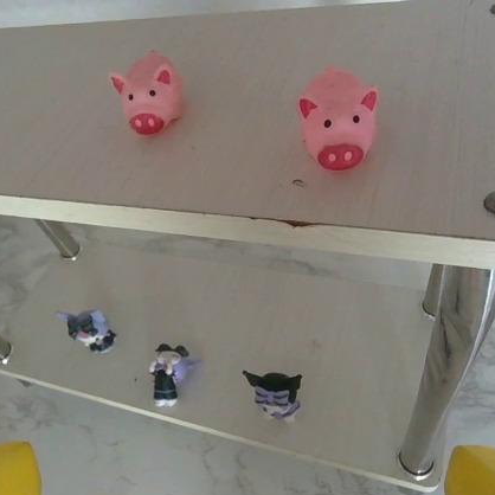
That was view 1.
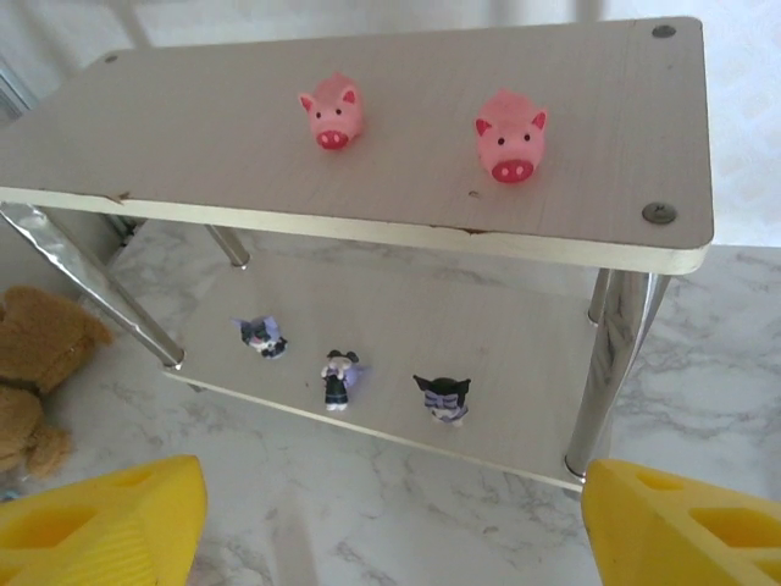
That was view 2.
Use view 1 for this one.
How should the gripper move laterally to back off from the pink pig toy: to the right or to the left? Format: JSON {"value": "left"}
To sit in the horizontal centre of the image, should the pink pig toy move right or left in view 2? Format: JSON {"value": "left"}
